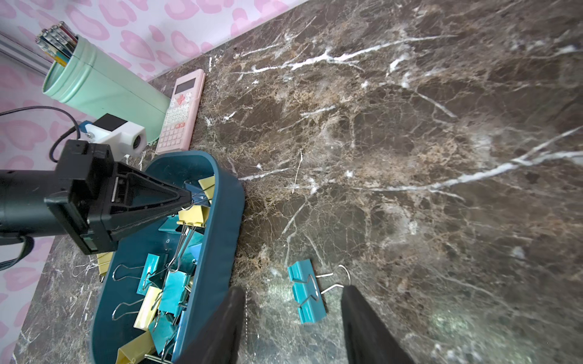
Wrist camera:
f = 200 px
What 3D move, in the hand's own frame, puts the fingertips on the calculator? 20 cm left / 4 cm up / 36 cm forward.
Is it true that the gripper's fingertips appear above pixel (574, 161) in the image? No.
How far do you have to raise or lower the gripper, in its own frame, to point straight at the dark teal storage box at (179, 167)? 3 cm down.
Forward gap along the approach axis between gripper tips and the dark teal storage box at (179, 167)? 22 cm.
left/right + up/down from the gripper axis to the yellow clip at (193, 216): 13 cm left / 8 cm down.
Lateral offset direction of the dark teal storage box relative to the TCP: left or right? Left.
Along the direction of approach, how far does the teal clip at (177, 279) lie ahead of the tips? 11 cm.
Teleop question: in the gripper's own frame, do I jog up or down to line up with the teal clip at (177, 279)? Down.
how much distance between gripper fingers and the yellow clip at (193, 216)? 23 cm.
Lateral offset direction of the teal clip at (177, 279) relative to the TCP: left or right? Left.
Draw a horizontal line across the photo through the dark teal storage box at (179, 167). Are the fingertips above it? No.
